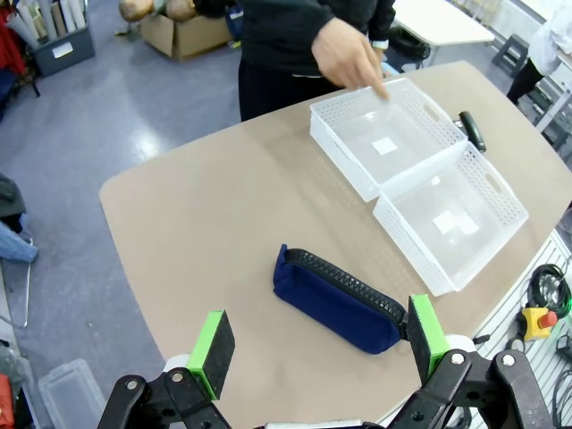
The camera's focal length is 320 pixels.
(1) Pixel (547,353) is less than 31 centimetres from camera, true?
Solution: no
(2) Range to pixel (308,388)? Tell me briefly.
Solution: From the viewpoint of this photo, pixel (308,388) is 43.3 centimetres away.
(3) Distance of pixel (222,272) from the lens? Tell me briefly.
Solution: The camera sees pixel (222,272) at a depth of 50.4 centimetres.
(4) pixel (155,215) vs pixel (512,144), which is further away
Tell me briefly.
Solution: Between pixel (155,215) and pixel (512,144), the greater distance from the camera belongs to pixel (512,144).
